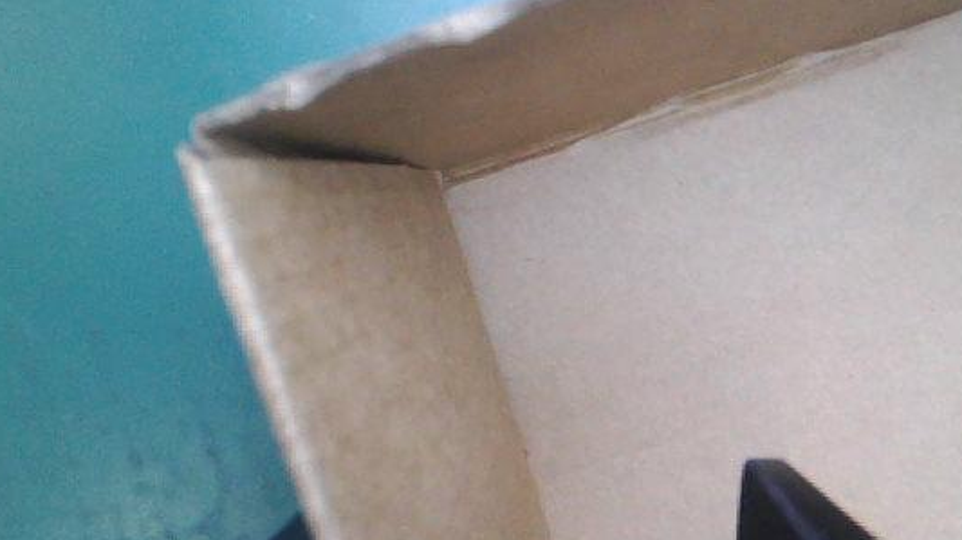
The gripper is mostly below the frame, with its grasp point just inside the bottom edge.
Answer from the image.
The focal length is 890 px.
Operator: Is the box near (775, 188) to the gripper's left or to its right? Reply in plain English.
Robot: Right, judging by the image.
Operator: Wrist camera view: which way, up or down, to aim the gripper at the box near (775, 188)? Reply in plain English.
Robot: Up from the camera's view.
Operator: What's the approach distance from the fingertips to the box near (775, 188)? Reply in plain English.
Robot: 8.8 cm or so.
